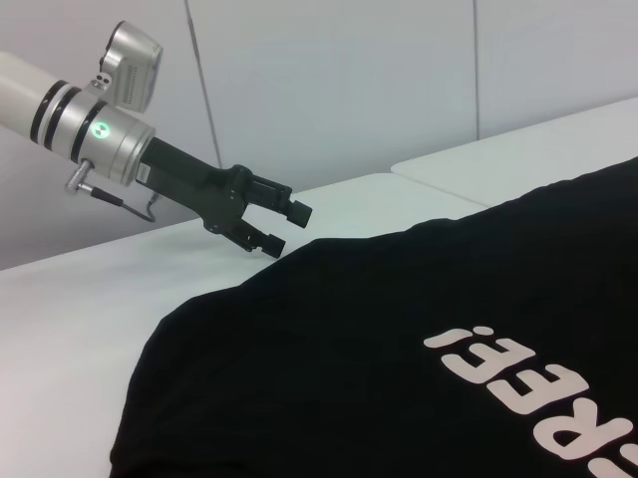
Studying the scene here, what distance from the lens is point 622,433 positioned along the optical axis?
310 millimetres

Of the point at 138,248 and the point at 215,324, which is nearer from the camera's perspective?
the point at 215,324

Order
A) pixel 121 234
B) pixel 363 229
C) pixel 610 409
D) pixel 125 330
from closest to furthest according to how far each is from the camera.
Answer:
pixel 610 409
pixel 125 330
pixel 363 229
pixel 121 234

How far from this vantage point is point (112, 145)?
0.496m

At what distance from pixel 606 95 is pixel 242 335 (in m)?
0.816

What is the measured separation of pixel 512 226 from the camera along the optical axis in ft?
1.894

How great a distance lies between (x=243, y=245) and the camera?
57.2cm

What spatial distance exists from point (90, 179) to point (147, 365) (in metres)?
0.399

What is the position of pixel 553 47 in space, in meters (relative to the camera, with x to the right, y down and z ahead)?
(0.348, -0.294, 0.929)

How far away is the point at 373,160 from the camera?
88.4 centimetres

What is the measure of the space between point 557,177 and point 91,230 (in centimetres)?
57.1

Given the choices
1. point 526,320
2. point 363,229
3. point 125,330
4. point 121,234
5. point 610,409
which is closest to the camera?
point 610,409

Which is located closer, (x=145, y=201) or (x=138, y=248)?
(x=138, y=248)

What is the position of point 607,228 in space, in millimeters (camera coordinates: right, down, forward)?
(253, -10, 546)

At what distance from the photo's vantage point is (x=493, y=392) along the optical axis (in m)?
0.354

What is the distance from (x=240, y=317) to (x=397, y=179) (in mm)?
376

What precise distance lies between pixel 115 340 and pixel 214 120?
0.381 metres

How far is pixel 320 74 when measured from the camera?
0.815 meters

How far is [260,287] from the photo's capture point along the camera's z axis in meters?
0.515

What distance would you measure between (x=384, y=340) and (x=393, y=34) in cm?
54.3

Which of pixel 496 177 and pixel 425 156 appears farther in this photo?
pixel 425 156

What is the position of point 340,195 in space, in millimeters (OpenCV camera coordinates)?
(19, -55, 751)

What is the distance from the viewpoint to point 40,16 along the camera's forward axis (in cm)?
68.3
